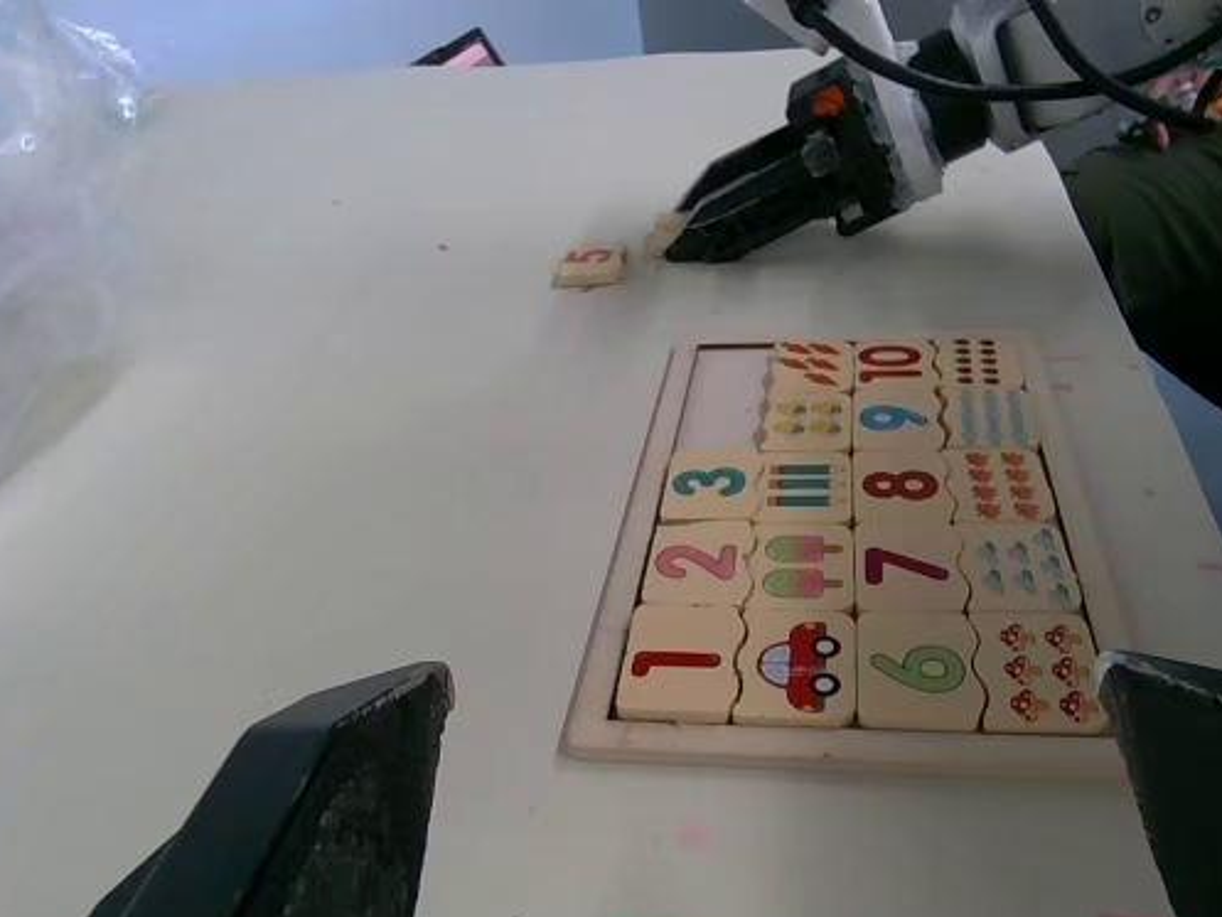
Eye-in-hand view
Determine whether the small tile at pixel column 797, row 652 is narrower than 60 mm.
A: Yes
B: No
A
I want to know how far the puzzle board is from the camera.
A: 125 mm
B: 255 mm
B
